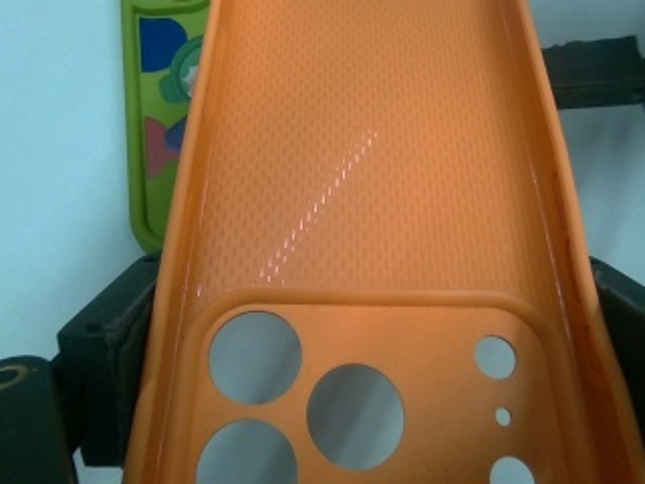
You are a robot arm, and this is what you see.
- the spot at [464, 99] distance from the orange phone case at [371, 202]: 3.5 centimeters
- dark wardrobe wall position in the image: no dark wardrobe wall visible
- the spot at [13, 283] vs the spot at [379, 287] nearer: the spot at [379, 287]
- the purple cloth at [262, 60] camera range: not found
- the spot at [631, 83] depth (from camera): 13.4 centimeters
